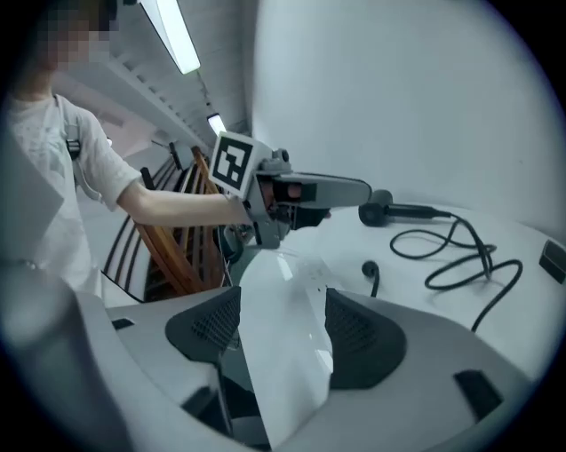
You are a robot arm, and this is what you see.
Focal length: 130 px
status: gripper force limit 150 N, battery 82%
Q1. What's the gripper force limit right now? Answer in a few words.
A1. 150 N

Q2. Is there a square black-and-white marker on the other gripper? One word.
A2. Yes

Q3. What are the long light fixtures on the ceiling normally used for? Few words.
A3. Lighting the room

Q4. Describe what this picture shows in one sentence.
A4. A wrist-camera view of gripper jaws around a glossy white object, with a person in a white T-shirt holding another gripper over a white table that has a black corded device on it.

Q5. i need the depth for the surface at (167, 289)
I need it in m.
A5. 1.294

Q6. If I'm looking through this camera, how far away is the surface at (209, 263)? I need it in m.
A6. 1.593

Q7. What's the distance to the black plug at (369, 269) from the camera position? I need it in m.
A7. 0.195

